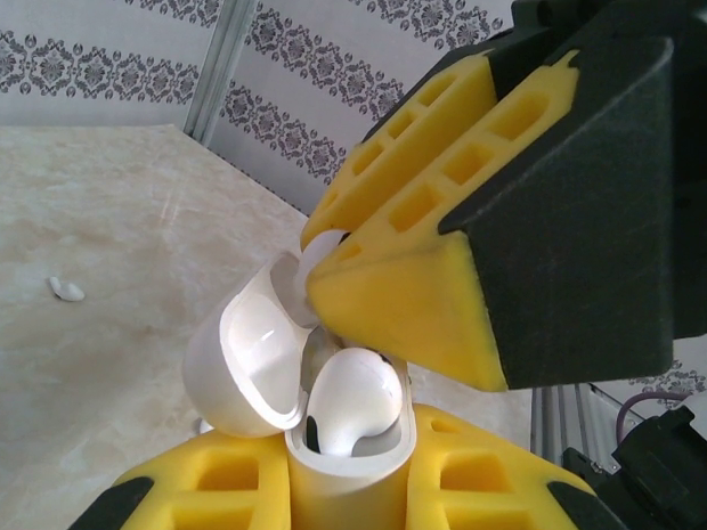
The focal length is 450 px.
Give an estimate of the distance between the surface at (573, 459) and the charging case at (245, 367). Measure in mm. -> Approximately 533 millimeters.
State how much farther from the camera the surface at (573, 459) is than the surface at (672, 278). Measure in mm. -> The gap is 416 millimeters.
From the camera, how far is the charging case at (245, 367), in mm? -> About 69 millimeters from the camera.
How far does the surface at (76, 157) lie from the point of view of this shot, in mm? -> Looks like 536 millimeters.
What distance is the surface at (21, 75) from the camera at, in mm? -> The surface at (21, 75) sits about 519 millimeters away.
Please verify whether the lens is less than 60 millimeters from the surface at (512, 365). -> no
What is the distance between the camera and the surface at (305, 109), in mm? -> About 755 millimeters.
